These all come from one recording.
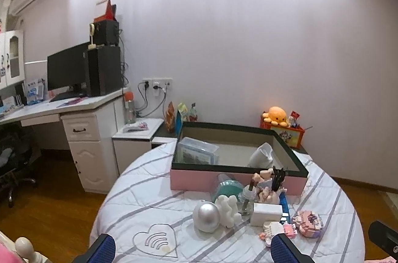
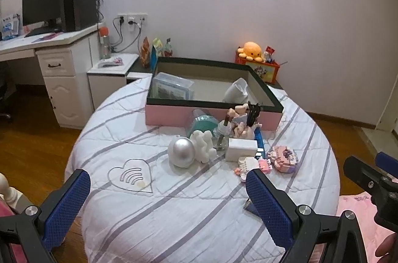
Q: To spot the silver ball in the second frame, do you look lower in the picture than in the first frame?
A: no
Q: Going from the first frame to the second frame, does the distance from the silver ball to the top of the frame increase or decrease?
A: decrease
